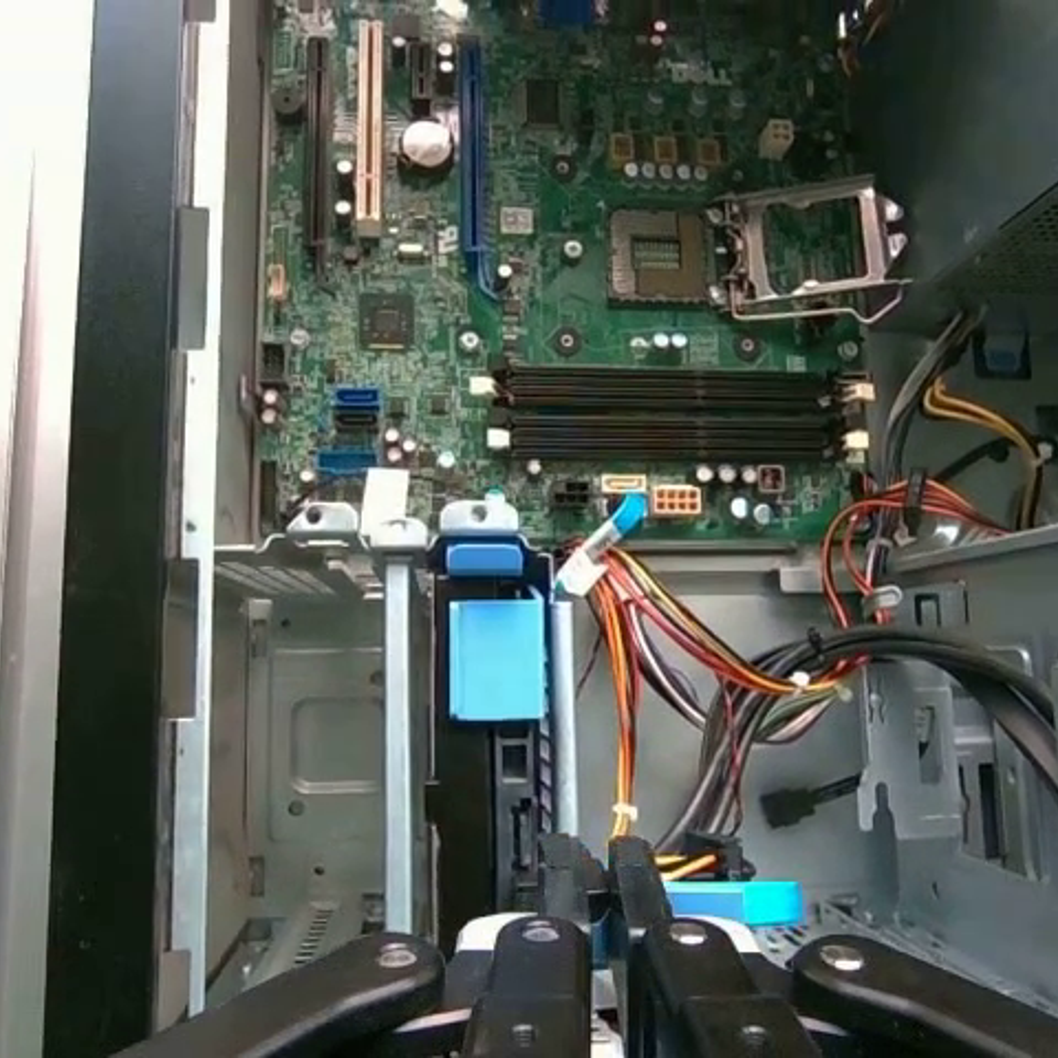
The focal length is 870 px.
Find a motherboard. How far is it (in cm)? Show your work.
Location: (510, 181)
Endpoints: (263, 262), (856, 273)
Size in the image = sqrt((856 - 263)^2 + (273 - 262)^2) = 593 px
True size: about 23.8 cm
Depth = focal length * true size / size in the image = 870 * 23.8 / 593 = 34.9 cm
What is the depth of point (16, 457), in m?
0.34
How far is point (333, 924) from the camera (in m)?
0.29
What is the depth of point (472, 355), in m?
0.34
